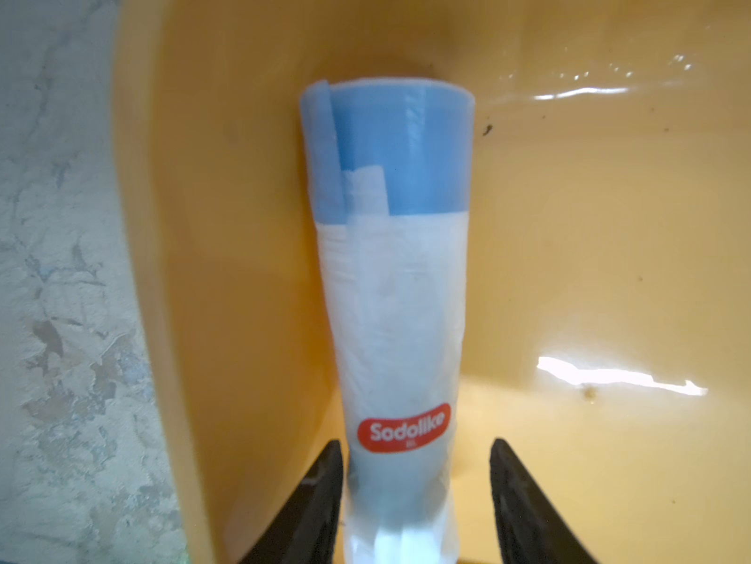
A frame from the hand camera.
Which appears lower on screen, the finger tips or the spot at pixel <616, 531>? The spot at pixel <616, 531>
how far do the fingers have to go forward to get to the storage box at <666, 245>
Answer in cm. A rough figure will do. Approx. 4 centimeters
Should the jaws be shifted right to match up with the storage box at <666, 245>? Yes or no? Yes
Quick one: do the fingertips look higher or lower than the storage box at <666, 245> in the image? Lower
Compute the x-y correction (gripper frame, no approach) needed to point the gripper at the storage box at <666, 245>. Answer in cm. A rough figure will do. Right 8 centimeters; up 5 centimeters
